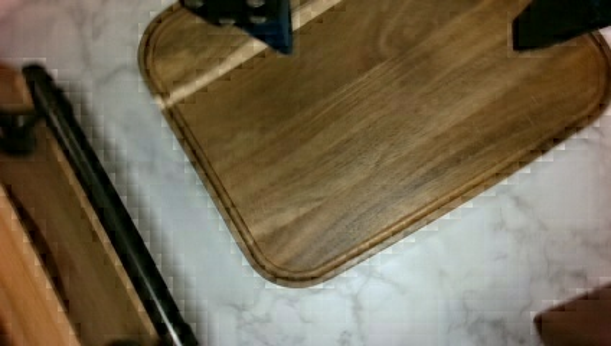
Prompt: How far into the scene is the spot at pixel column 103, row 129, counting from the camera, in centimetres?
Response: 45.0cm, roughly.

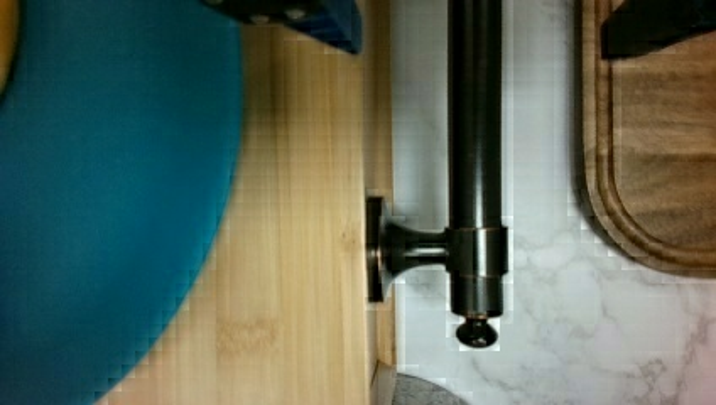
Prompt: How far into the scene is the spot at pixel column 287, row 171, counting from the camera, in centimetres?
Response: 17.2cm, roughly.

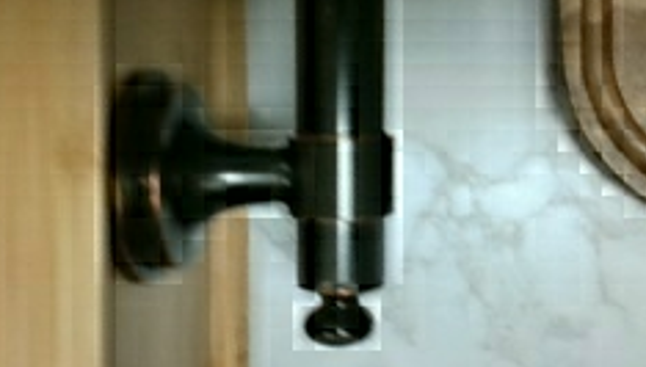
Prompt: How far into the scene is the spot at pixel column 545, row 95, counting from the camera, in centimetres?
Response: 27.0cm, roughly.

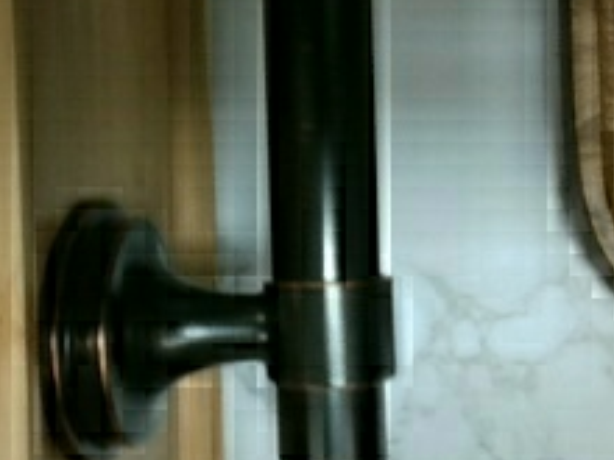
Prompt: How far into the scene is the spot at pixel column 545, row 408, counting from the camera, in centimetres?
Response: 24.3cm, roughly.

